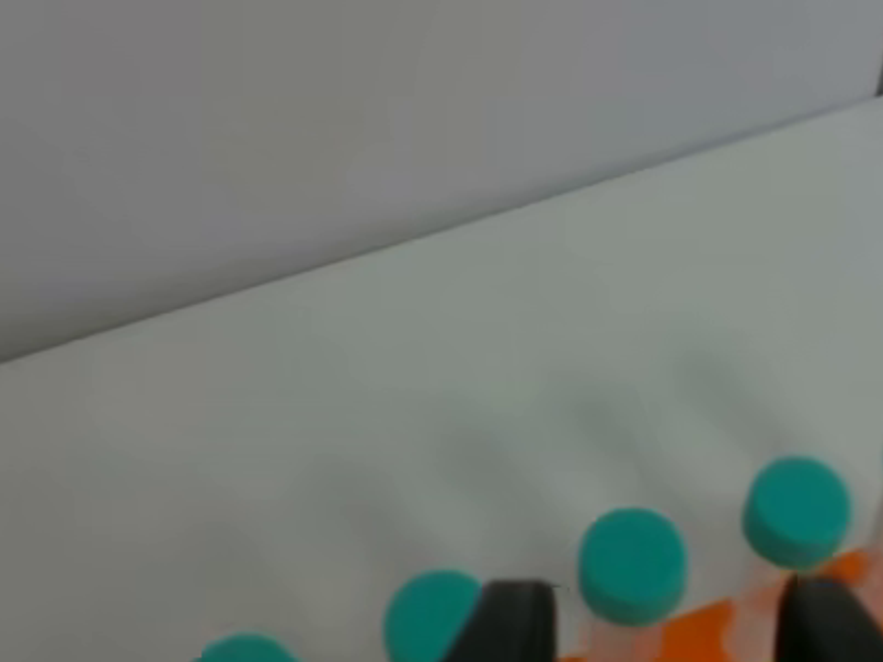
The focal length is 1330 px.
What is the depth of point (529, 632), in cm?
10.7
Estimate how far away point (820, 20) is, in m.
0.428
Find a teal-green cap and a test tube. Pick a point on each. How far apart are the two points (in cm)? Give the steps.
Teal-green cap: at (634, 551), depth ≈ 24.5 cm
Test tube: at (800, 500), depth ≈ 25.4 cm
Difference across the image ≈ 3.3 cm
Depth difference = 25.4 − 24.5 = 0.9 cm
Straight-line distance = √(difference across the image² + depth difference²) = √(3.3² + 0.9²) = 3.4 cm
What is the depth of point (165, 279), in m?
0.402
